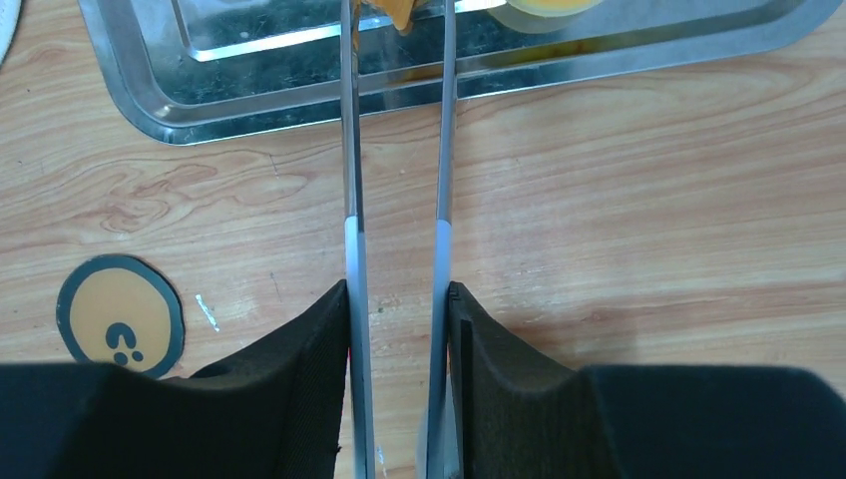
Should the steel tray at x=150, y=99 go left or right if it is to be horizontally centred in this photo? -> Right
Would moving right or moving left take the gripper toward the round orange sticker at x=121, y=314? -> Left
In the displayed image, does the steel tray at x=150, y=99 lie down or up relative to the round orange sticker at x=121, y=314? -> Up
